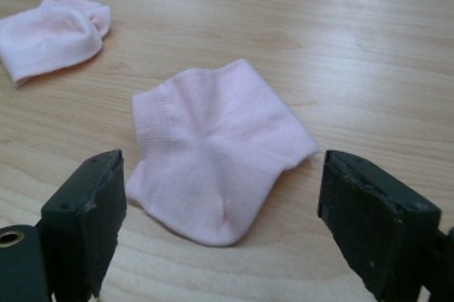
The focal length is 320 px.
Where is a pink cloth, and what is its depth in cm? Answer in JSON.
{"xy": [221, 136], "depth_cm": 17.4}
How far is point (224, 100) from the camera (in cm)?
19.0
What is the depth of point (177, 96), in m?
0.183
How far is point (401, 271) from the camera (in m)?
0.068
